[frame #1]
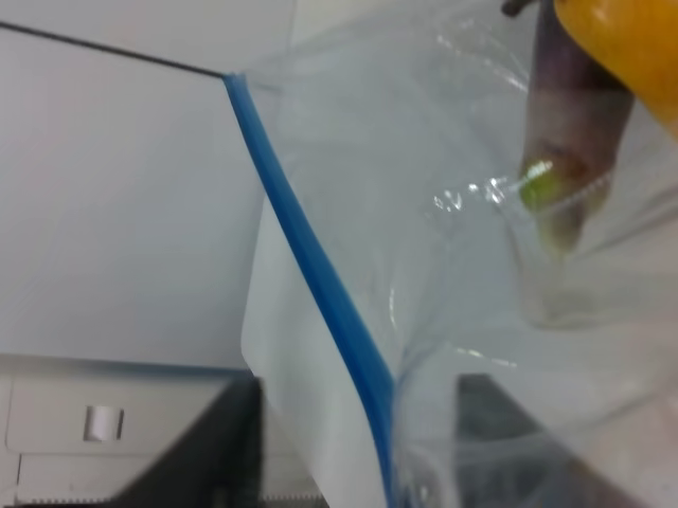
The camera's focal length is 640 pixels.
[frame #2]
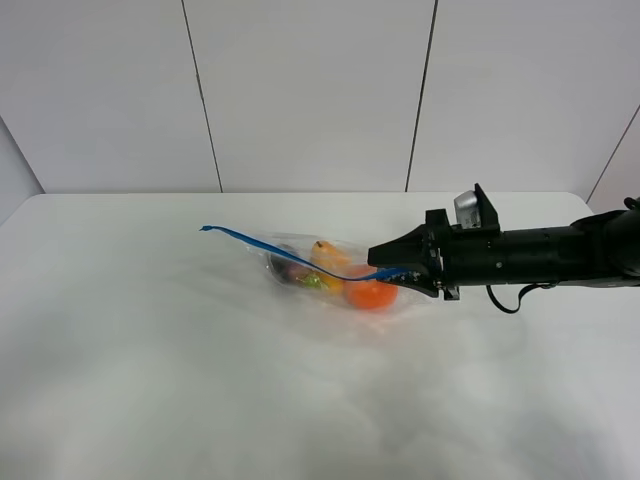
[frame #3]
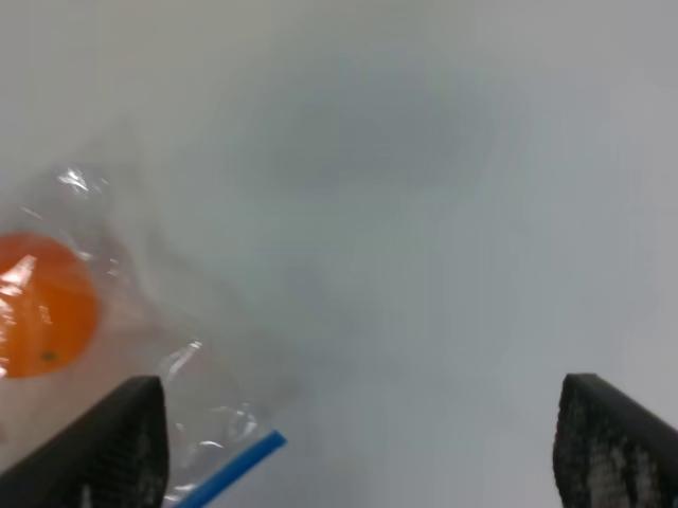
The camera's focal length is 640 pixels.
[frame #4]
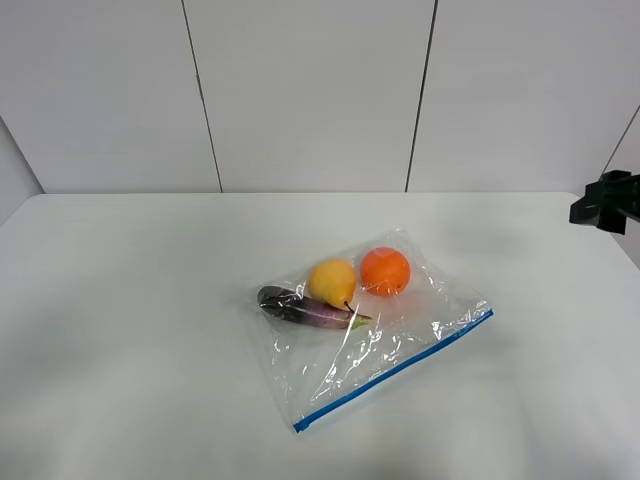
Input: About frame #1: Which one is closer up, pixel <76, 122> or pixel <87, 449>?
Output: pixel <76, 122>
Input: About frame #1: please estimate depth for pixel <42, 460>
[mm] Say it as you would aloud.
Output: one thousand three hundred thirty-seven millimetres
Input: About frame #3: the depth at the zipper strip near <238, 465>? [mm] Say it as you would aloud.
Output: three hundred twenty-five millimetres
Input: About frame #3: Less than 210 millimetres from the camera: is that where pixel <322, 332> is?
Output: no
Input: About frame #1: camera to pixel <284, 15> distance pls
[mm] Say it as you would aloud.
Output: seven hundred eighty-two millimetres
